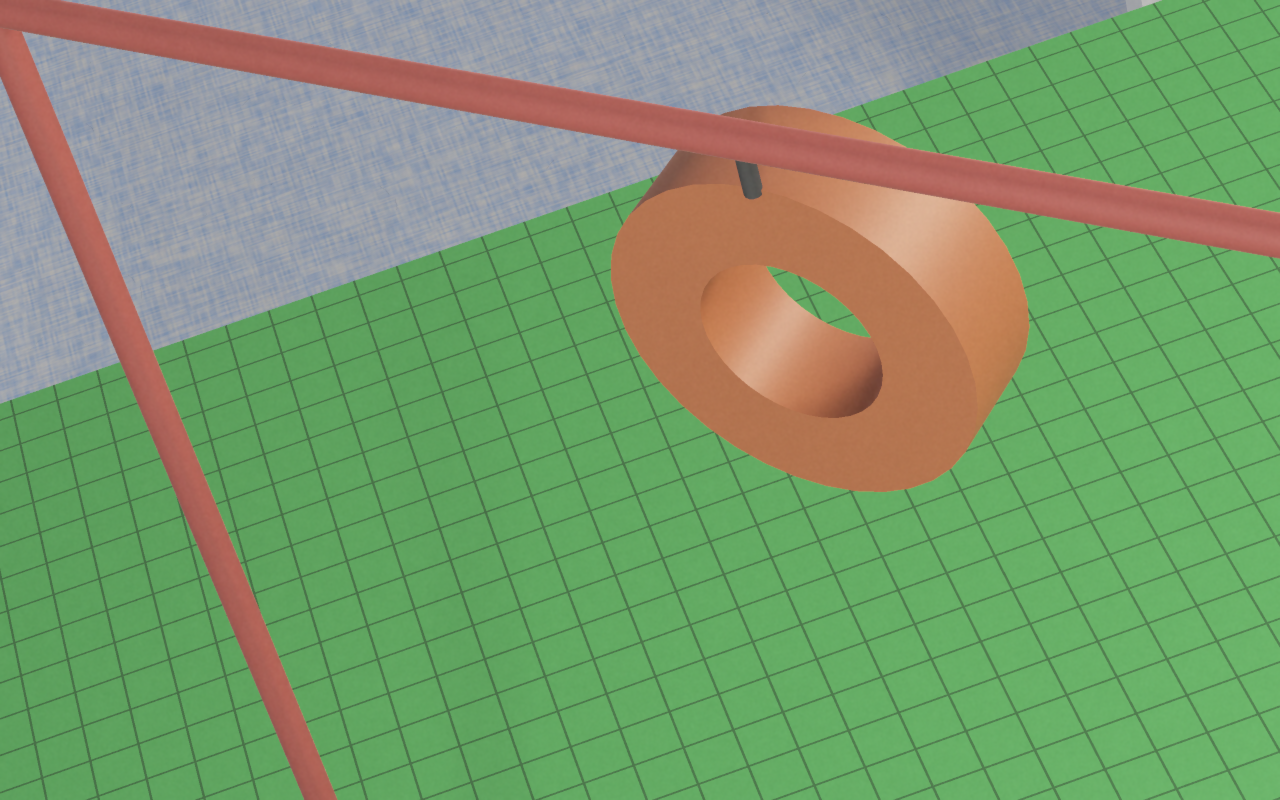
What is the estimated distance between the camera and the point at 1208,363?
111.7cm

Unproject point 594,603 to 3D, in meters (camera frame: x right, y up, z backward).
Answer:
(-0.014, -0.061, -1.098)

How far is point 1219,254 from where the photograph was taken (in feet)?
3.776

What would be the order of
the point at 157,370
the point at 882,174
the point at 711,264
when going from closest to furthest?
the point at 882,174 → the point at 711,264 → the point at 157,370

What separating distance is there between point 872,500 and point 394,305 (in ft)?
0.650

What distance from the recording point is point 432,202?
103.52 inches

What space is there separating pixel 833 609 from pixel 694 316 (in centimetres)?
50.1

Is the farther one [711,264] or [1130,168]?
[1130,168]

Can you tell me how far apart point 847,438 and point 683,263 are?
0.039 meters

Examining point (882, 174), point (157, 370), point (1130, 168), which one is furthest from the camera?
point (1130, 168)

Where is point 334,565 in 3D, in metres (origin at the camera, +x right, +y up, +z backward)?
(-0.094, -0.051, -1.134)

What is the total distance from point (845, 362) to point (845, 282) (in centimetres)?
3.7

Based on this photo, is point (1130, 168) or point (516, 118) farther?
point (1130, 168)

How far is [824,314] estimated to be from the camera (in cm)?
117.0

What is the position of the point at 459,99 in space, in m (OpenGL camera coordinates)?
(-0.028, 0.046, -0.568)

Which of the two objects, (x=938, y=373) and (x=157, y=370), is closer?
(x=938, y=373)

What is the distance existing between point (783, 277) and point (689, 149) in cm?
63.8

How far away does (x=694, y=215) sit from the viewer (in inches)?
22.26

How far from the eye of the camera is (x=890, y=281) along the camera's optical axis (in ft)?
1.815

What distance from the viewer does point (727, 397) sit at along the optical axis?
23.37 inches

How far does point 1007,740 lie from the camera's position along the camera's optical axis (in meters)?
1.026

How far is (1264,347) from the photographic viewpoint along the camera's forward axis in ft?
3.664

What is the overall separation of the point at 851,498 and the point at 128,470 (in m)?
0.242
